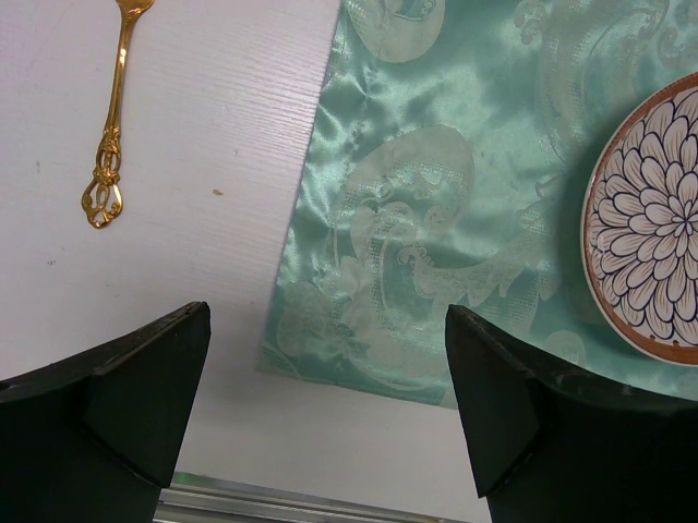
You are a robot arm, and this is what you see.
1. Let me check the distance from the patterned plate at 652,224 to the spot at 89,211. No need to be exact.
40 cm
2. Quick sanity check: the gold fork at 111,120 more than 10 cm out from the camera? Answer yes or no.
yes
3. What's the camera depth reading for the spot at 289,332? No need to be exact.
31 cm
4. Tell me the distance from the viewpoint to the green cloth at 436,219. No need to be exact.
30 cm
